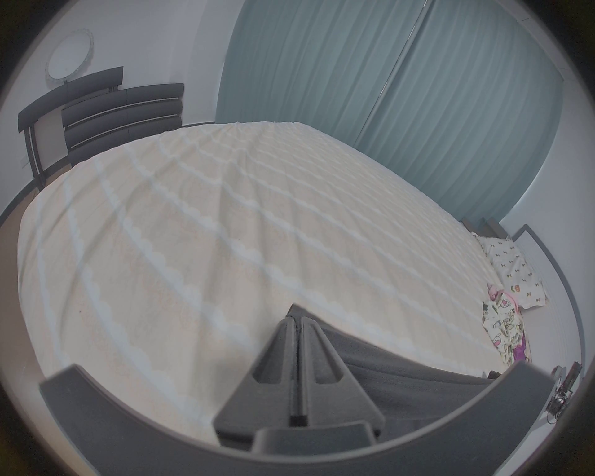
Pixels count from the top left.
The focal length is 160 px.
<question>Tell me how far into the scene the spot at (240, 257) sits, measured from the camera. (in cm) Digits only.</question>
<answer>17.8</answer>
<question>Is distance camera to the spot at (325, 281) smaller than 40 cm?</question>
<answer>Yes</answer>
<question>Tell me if the spot at (366, 221) is farther away than the spot at (205, 130).</question>
<answer>No</answer>
<question>Work out which of the spot at (198, 240) and the spot at (190, 145) is closer to the camera.</question>
<answer>spot at (198, 240)</answer>
<question>Find the depth of the spot at (171, 249). (in cm) Digits only.</question>
<answer>15.2</answer>
